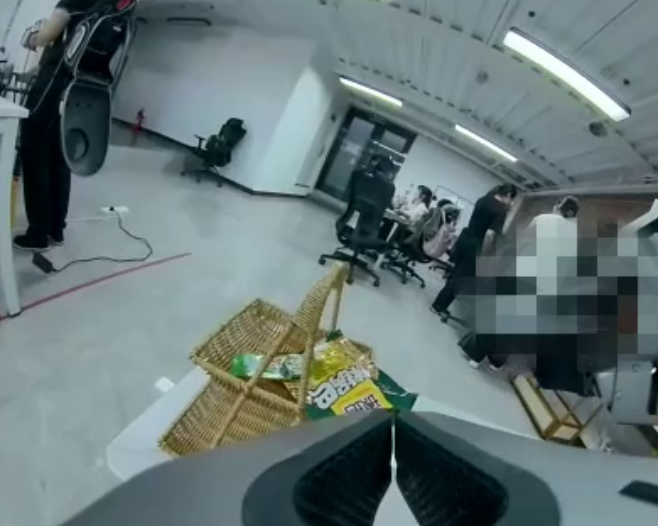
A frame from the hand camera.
Prompt: Which is closest to the camera between the surface at (334, 378) and the surface at (601, 447)?
(1) the surface at (334, 378) (2) the surface at (601, 447)
Response: 1

Prompt: Quick one: depth of the surface at (247, 294)?
(1) 271cm (2) 163cm
Response: 2

Prompt: I need to know if the surface at (405, 162) is closer than 800cm to the camera.
(1) Yes (2) No
Response: 1

Prompt: Find the depth of the surface at (476, 376).
(1) 223cm (2) 112cm (3) 158cm
Response: 3

Prompt: Range to the surface at (265, 139)?
(1) 269cm (2) 410cm (3) 176cm (4) 116cm
Response: 2

Prompt: Quick check: how far is the surface at (265, 139) from the surface at (476, 376)?
(1) 265cm (2) 441cm (3) 159cm
Response: 2

Prompt: the depth at the surface at (414, 343)?
(1) 115cm (2) 273cm (3) 178cm
Response: 3

Prompt: how far between the surface at (601, 447) and the surface at (405, 162)
(1) 739cm (2) 507cm
Response: 2

